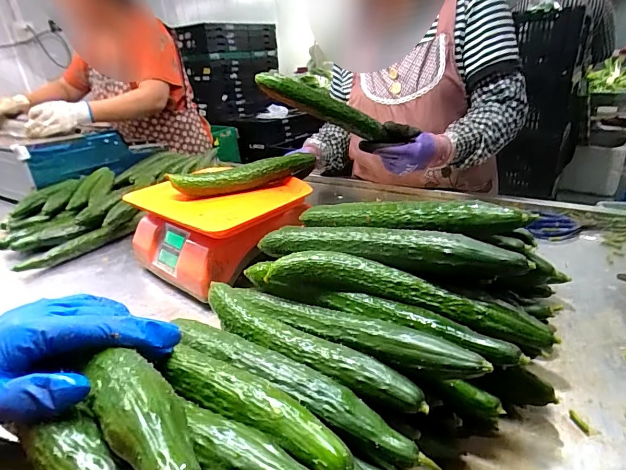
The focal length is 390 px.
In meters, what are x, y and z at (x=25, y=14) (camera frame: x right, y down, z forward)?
(-1.560, -1.197, 2.128)

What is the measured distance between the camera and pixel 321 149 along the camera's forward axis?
974 mm

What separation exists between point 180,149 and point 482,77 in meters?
1.17

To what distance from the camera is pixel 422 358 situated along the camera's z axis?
30.0 cm

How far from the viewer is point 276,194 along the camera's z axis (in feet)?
2.17

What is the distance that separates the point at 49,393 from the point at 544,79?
1466mm

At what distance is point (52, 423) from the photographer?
0.698 ft

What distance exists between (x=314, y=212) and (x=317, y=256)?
119 mm

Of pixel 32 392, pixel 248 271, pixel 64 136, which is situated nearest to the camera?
pixel 32 392

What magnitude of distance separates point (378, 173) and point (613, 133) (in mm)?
2034

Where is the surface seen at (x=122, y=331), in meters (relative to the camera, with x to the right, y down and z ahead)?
(-0.124, 0.063, 0.256)

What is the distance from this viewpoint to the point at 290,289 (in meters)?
0.43

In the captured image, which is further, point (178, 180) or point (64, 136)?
point (64, 136)

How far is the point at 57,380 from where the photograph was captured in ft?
0.70

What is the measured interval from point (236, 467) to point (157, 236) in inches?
21.66

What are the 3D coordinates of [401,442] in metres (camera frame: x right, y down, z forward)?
(0.061, 0.143, 0.270)

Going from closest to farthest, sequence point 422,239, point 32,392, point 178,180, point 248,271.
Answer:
1. point 32,392
2. point 422,239
3. point 248,271
4. point 178,180

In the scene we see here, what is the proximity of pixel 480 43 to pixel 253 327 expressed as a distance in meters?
0.66

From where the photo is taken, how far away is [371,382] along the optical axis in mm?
301

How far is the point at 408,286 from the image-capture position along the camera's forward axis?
0.36 meters

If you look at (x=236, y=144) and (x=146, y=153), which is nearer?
(x=146, y=153)

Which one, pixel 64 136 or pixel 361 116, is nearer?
pixel 361 116

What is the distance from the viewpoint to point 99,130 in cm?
122.4
